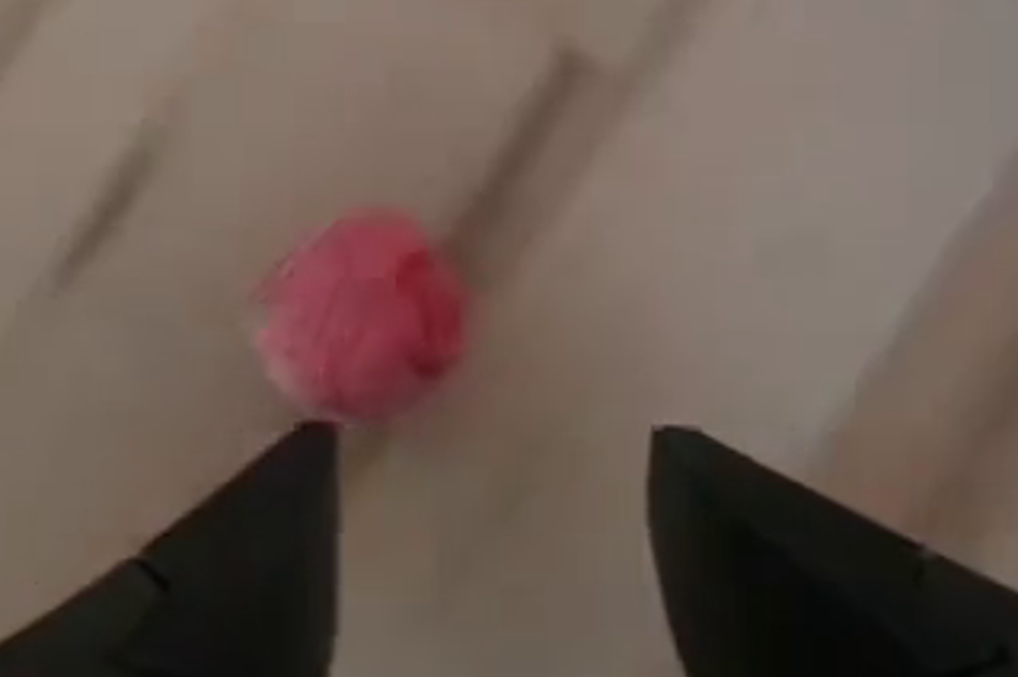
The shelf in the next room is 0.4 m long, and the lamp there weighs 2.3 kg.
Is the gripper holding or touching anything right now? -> No, its jaws are open with nothing between them.
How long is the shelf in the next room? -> 0.4 m
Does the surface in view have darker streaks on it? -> Yes, brownish streaks.
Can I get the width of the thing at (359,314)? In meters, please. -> 0.026
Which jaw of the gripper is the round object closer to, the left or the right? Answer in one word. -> Left
